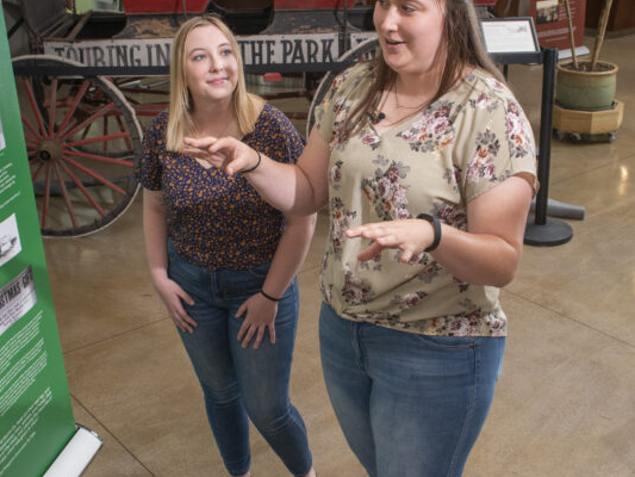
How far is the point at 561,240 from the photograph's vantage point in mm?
4771

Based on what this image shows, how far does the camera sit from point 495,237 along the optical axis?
5.19 feet

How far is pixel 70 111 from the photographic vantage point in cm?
501

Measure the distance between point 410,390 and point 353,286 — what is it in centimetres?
24

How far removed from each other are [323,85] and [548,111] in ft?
4.21

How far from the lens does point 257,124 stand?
87.0 inches

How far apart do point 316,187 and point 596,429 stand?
179 cm

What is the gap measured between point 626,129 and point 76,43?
423 centimetres

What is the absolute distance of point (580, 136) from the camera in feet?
21.4

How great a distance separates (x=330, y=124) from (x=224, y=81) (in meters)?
0.37

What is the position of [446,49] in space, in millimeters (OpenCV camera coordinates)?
(252, -370, 1697)

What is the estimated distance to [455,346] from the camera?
70.4 inches

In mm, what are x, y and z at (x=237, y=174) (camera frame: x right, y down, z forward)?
(-199, -159, 2161)

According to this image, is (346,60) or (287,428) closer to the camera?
(287,428)

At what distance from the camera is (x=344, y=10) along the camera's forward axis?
4736mm

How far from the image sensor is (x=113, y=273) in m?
4.58

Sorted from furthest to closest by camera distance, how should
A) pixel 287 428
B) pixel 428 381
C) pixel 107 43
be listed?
pixel 107 43 > pixel 287 428 > pixel 428 381

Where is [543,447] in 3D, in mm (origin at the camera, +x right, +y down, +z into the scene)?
(809, 746, 3140)

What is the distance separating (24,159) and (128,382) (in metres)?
1.26

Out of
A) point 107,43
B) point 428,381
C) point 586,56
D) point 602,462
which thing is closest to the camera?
point 428,381

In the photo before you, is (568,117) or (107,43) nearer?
(107,43)

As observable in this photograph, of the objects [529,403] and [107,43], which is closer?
[529,403]

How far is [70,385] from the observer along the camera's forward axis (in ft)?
11.8
